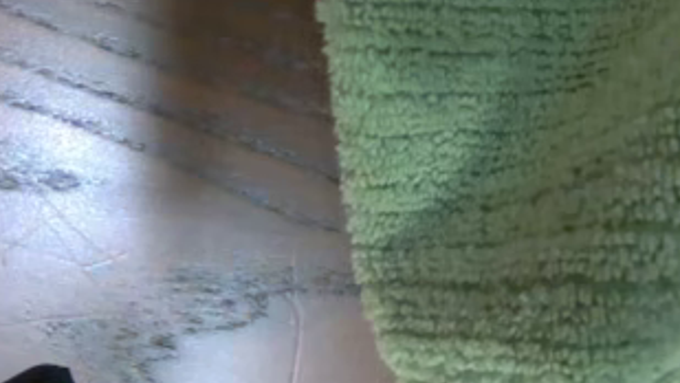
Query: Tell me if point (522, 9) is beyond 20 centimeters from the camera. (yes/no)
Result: no
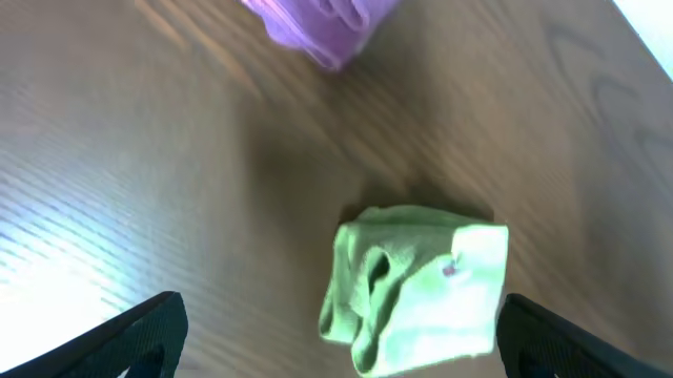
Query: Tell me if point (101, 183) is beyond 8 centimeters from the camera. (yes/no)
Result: yes
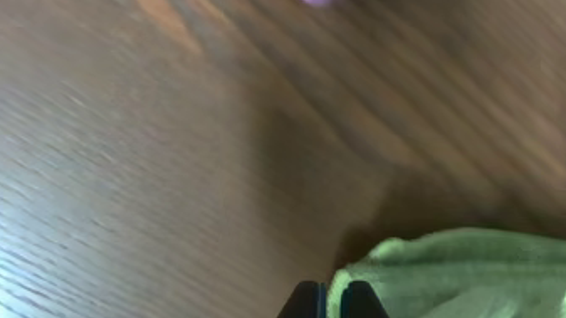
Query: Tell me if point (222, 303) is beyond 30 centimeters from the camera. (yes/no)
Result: no
